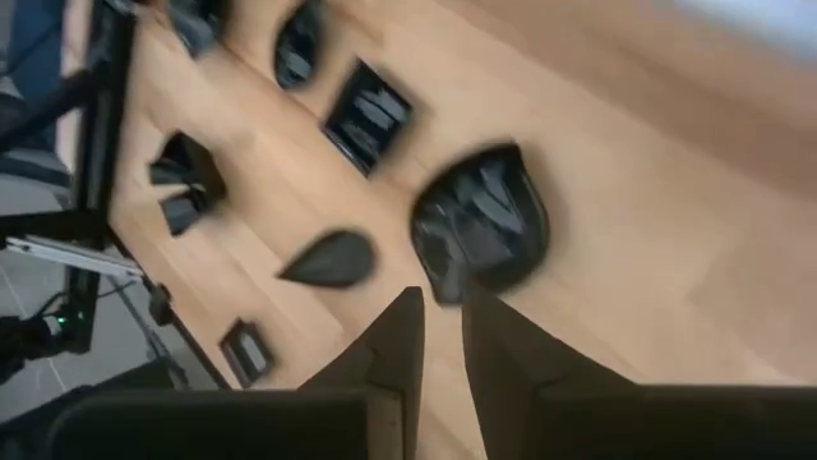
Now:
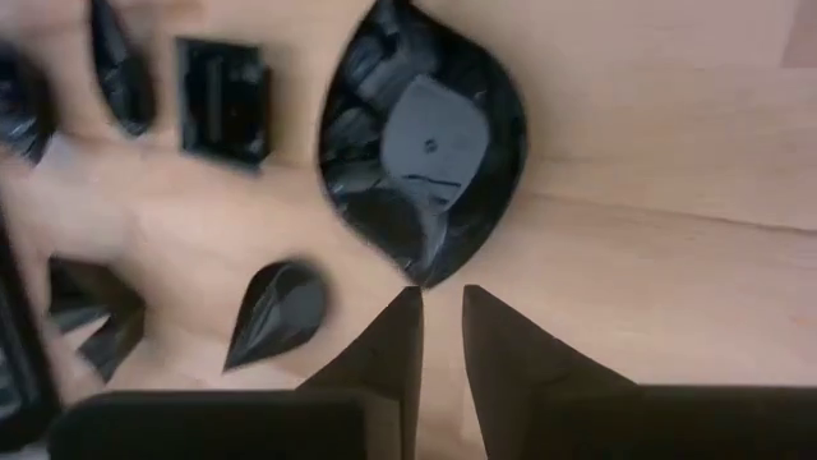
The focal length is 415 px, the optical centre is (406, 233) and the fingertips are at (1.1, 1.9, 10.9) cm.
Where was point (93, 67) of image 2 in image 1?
[282, 23]
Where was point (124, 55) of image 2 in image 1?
[308, 32]
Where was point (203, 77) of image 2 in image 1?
[362, 91]
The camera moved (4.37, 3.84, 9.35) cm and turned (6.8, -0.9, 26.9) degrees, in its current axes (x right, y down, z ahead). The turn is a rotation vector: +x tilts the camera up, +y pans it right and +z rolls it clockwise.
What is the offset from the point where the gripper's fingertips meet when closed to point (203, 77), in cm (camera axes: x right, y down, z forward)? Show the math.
Same point in image 1: (362, 91)
Lens distortion: small
Without the rotation = (362, 91) rotated by (-6.8, 0.9, -26.9) degrees = (323, 175)
Shift in x = 323 − 203 = 120 px
Pixels from centre = 323 − 406 = -83 px
Depth = (focal length × move right − pixels from centre × move ahead) ÷ shift = (415 × 4.37 − (-83) × 9.35) ÷ 120 = (1813.55 − (-776.05)) ÷ 120 = 2589.6 ÷ 120 = 21.6 cm
Right of the camera ≈ -10.7 cm
Down from the camera ≈ -8.2 cm
From the fingertips = (right, down, depth) − fingertips = (-10.7, -8.2, 21.6) − (1.1, 1.9, 10.9) = (-11.8, -10.1, 10.7) cm
If I closed now, would that point be between the fingertips? no
